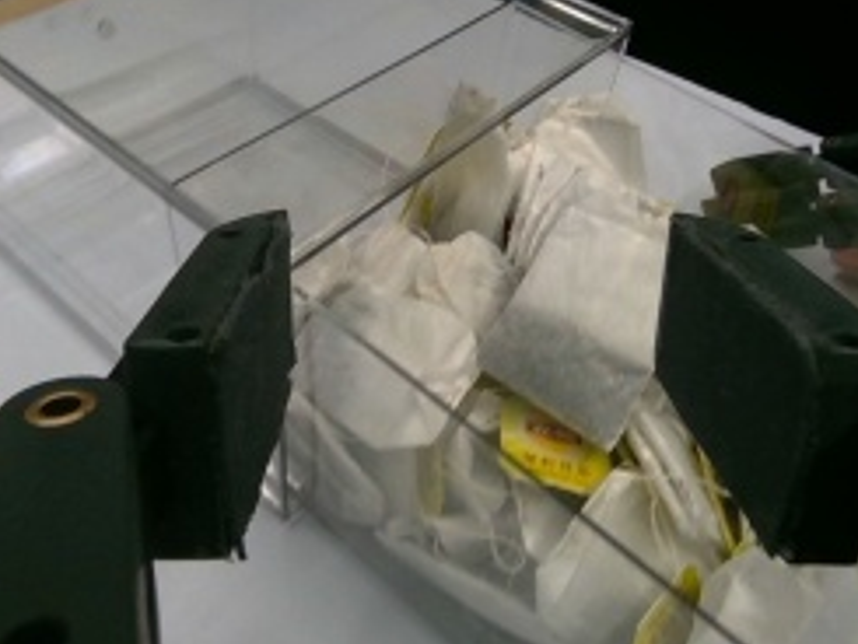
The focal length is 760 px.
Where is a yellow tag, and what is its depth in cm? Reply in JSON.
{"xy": [555, 439], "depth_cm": 19.0}
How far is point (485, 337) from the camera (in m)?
0.202
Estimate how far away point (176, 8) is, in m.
0.336
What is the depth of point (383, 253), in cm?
23.6
